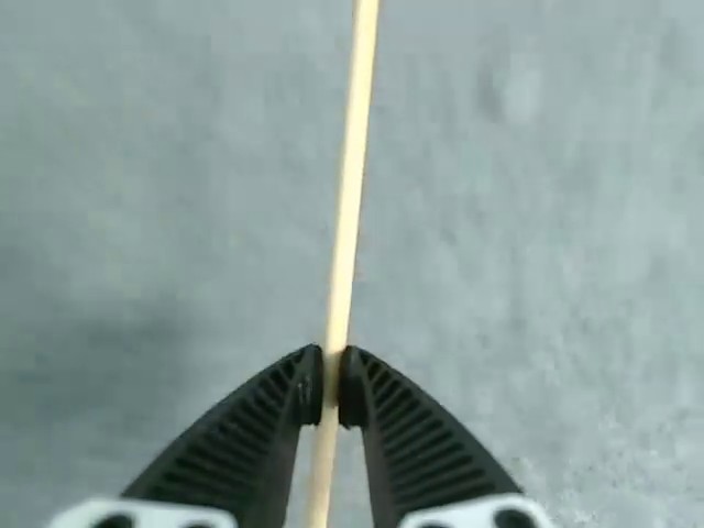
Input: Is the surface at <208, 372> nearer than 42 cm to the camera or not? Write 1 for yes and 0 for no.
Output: 1
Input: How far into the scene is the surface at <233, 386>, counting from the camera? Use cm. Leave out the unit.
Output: 21.5
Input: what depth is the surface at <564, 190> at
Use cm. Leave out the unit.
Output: 24.1
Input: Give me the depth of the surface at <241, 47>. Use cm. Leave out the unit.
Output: 24.2
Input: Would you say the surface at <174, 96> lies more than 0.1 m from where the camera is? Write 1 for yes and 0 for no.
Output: 1
